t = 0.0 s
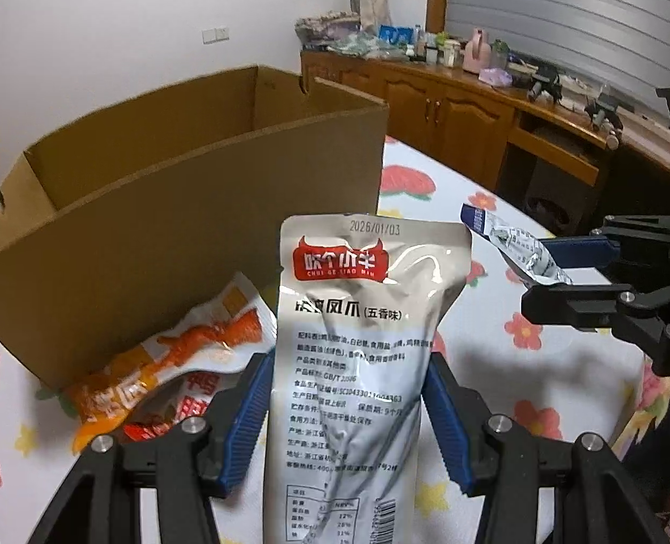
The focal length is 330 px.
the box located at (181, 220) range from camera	16.7 cm.
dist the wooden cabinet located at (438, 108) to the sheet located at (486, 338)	137.2 cm.
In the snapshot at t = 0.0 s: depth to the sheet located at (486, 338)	21.6 cm.
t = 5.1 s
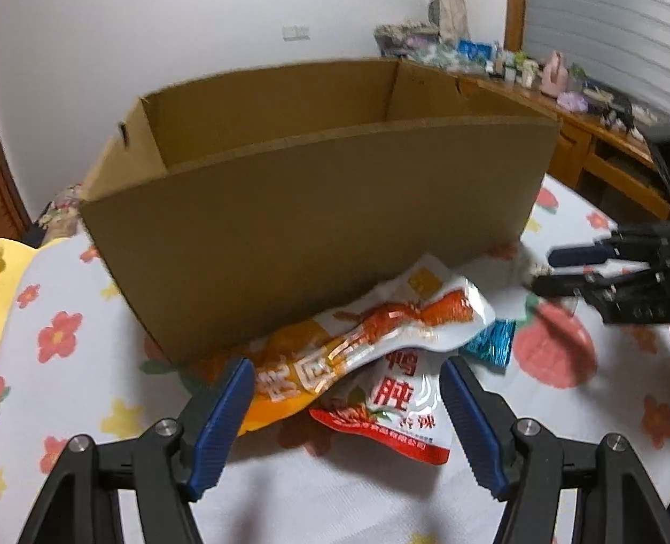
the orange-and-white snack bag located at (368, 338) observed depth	16.9 cm.
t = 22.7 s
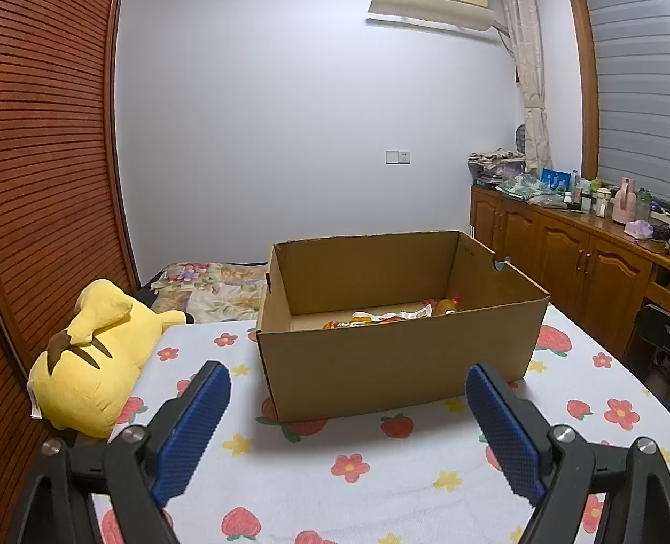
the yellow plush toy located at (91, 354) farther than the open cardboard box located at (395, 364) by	19.7 cm.
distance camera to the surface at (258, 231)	218.2 cm.
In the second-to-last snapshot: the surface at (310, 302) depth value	19.7 cm.
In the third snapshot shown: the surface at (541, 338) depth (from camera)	42.3 cm.
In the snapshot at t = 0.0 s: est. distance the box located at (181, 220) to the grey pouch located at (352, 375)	12.6 cm.
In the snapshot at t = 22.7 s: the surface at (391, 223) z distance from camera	229.4 cm.
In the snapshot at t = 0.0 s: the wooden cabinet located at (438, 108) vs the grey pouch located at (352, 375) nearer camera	The grey pouch.
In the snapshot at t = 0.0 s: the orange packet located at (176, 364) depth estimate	16.9 cm.
